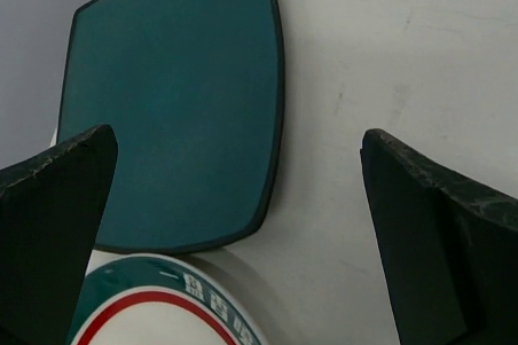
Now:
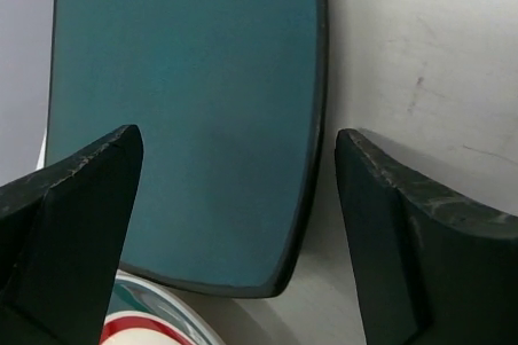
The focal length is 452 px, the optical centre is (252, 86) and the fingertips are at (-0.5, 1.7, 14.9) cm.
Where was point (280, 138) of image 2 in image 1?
[253, 134]
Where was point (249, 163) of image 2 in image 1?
[229, 154]
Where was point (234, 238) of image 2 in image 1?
[220, 206]
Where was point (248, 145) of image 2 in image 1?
[228, 143]
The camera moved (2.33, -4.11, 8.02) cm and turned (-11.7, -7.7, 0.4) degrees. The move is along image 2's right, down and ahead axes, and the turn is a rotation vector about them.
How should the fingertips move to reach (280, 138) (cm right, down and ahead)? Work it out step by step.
Same point in image 1: (253, 134)
Lens distortion: small
Without the rotation = (253, 134) rotated by (11.7, 7.7, -0.4) degrees = (314, 41)
Disparity in y = 41 - 138 = -97 px
Pixels from centre = 41 - 86 = -45 px
Depth = (focal length × move down - pixels from centre × move ahead) / disparity = (452 × (-4.11) - (-45) × 8.02) / (-97) = (-1857.72 - (-360.9)) / (-97) = -1496.82 / (-97) = 15.4 cm
Right of the camera = (x - centre x) × depth / focal length = (280 - 252) × 15.4 / 452 = 1.0 cm
Down from the camera = (y - centre y) × depth / focal length = (138 - 86) × 15.4 / 452 = 1.8 cm
Offset = (right, down, depth) - fingertips = (1.0, 1.8, 15.4) - (-0.5, 1.7, 14.9) = (1.5, 0.1, 0.5) cm
Is that point where the fingertips would close? yes
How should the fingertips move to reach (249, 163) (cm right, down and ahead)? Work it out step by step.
Same point in image 1: (229, 154)
Lens distortion: small
Without the rotation = (229, 154) rotated by (11.7, 7.7, -0.4) degrees = (290, 61)
Disparity in y = 61 - 163 = -102 px
Pixels from centre = 61 - 86 = -25 px
Depth = (focal length × move down - pixels from centre × move ahead) / disparity = (452 × (-4.11) - (-25) × 8.02) / (-102) = (-1857.72 - (-200.5)) / (-102) = -1657.22 / (-102) = 16.2 cm
Right of the camera = (x - centre x) × depth / focal length = (249 - 252) × 16.2 / 452 = -0.1 cm
Down from the camera = (y - centre y) × depth / focal length = (163 - 86) × 16.2 / 452 = 2.8 cm
Offset = (right, down, depth) - fingertips = (-0.1, 2.8, 16.2) - (-0.5, 1.7, 14.9) = (0.4, 1.1, 1.3) cm
Is that point where the fingertips would close? maybe
